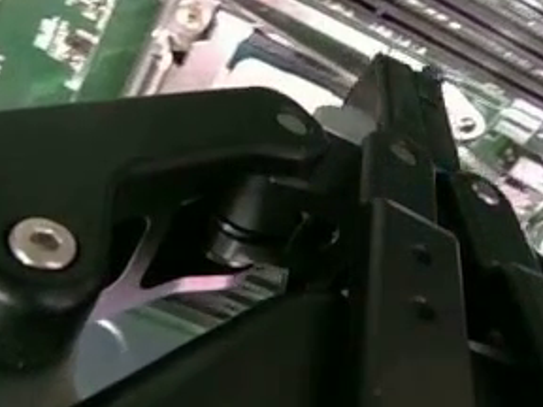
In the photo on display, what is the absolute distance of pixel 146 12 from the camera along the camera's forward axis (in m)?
0.196

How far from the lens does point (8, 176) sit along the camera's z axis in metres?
0.080

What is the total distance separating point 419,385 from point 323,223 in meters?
0.042

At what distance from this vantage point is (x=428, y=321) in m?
0.081

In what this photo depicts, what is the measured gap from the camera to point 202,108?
0.348ft

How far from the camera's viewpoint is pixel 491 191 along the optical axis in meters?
0.124

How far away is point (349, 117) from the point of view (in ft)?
0.434

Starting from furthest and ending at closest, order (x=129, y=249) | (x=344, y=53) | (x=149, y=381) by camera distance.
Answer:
(x=344, y=53)
(x=129, y=249)
(x=149, y=381)

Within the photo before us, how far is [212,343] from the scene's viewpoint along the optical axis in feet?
0.256

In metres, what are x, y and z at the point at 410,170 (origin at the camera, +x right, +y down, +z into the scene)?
(0.021, -0.005, 0.113)

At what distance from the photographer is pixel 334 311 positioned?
8.8 centimetres

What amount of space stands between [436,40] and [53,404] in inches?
5.74

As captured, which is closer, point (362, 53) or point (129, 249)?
point (129, 249)

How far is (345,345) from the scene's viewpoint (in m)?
0.081

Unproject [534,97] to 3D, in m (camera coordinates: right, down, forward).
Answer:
(0.072, -0.029, 0.196)

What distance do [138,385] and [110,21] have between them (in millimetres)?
146

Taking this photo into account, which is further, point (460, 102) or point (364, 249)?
point (460, 102)

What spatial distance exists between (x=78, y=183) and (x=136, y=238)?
0.017 metres

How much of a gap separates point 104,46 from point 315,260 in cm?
11.8

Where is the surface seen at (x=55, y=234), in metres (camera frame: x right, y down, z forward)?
(-0.021, 0.003, 0.076)

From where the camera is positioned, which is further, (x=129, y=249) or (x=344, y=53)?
(x=344, y=53)

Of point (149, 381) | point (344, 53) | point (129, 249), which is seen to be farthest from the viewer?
point (344, 53)
